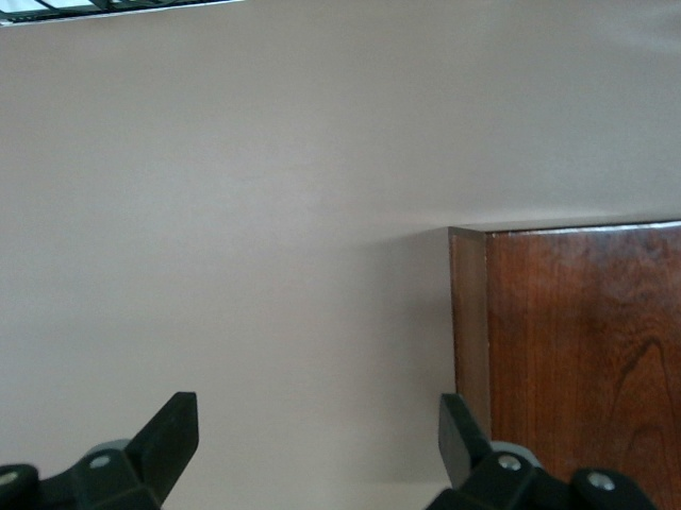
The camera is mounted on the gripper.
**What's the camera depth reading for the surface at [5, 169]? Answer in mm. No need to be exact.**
roughly 667 mm

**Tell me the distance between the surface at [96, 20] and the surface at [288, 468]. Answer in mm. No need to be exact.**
roughly 772 mm

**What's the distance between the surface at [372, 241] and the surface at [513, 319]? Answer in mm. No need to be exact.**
roughly 262 mm

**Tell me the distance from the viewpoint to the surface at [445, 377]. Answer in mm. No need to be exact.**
roughly 639 mm

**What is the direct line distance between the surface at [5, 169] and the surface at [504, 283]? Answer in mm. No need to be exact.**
roughly 776 mm

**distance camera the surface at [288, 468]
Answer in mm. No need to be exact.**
roughly 681 mm

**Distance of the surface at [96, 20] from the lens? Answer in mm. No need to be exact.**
roughly 627 mm

